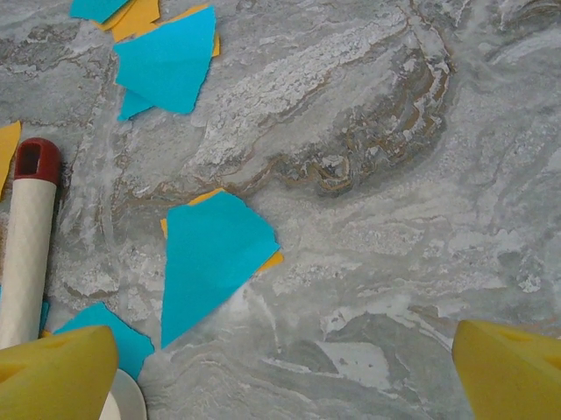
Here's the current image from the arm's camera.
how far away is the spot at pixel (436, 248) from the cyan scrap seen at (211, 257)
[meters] 0.119
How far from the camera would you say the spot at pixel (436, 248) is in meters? 0.170
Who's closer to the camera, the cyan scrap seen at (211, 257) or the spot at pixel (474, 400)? spot at pixel (474, 400)
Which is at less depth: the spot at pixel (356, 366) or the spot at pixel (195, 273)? spot at pixel (356, 366)
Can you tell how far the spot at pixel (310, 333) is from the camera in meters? 0.174
